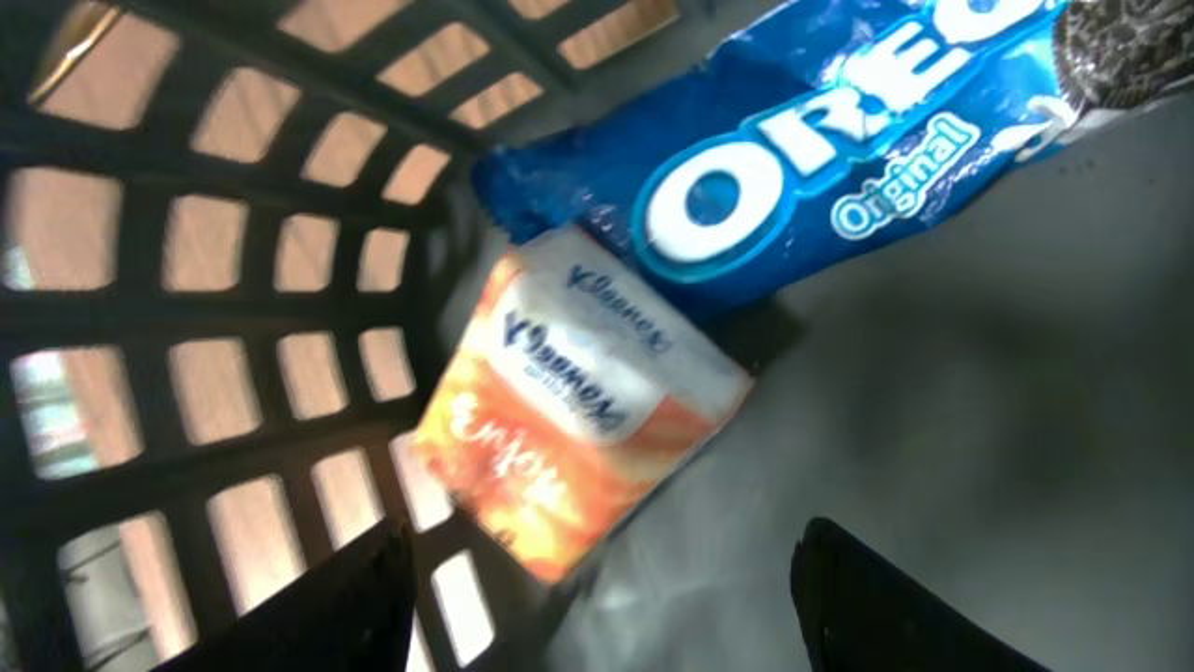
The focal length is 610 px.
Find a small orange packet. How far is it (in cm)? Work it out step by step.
Position in the image: (586, 391)
Endpoints: (472, 318), (652, 486)
Span in pixels = √((652 - 472)² + (486 - 318)²) = 246 px
Real span ≈ 5.0 cm
Depth = focal length · real span / span in pixels = 610 · 5.0 / 246 = 12.4 cm
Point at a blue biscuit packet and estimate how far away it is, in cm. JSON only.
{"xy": [855, 112], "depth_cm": 12.4}
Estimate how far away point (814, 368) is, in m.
0.15
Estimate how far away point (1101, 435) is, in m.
0.13
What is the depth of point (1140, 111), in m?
0.11
